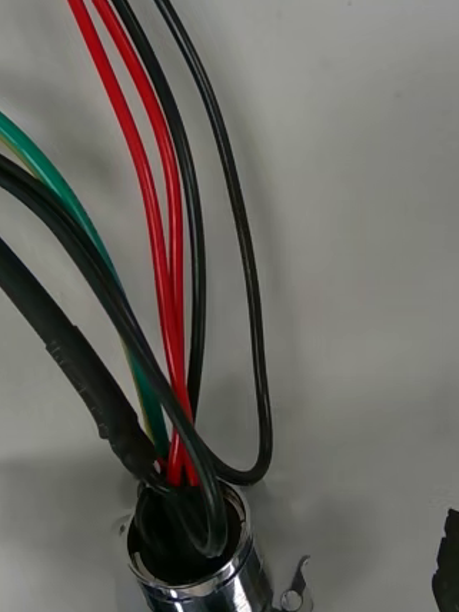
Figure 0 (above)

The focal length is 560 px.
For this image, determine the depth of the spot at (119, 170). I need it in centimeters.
10.0 cm.

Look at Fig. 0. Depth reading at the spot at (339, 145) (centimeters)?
10.1 cm.

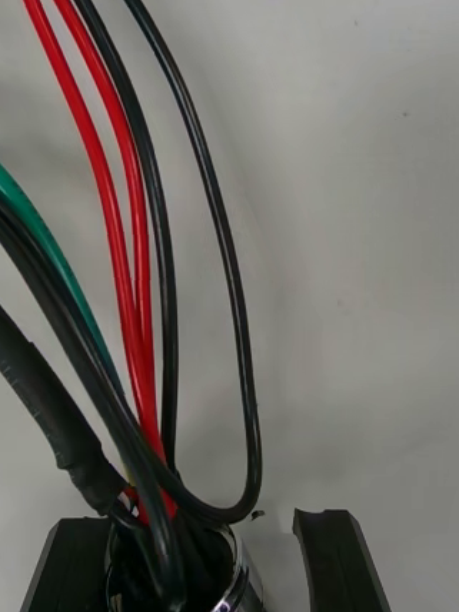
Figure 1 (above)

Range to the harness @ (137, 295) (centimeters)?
Approximately 9.3 cm.

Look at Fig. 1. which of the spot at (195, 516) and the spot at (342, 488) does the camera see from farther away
The spot at (342, 488) is further away.

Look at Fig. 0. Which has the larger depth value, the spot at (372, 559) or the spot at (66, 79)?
The farther one is the spot at (372, 559).

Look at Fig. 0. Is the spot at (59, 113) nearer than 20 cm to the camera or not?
yes

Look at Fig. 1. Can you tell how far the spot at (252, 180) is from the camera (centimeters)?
Somewhere near 10.0 cm.

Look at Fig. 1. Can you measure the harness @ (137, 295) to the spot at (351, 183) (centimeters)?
I get 4.3 cm.

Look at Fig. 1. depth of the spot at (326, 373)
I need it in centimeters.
It's about 10.6 cm away.

